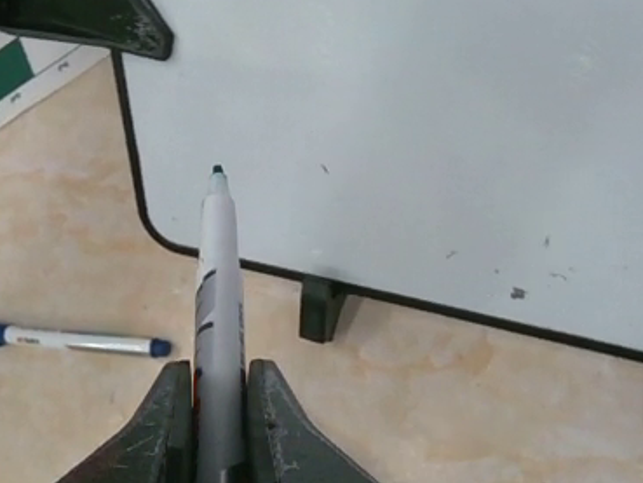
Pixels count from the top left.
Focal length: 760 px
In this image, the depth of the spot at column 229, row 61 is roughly 12.1 inches.
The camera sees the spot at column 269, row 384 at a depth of 4.6 inches.
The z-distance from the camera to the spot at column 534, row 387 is 13.1 inches.
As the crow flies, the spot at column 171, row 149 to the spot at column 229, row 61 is 2.1 inches.
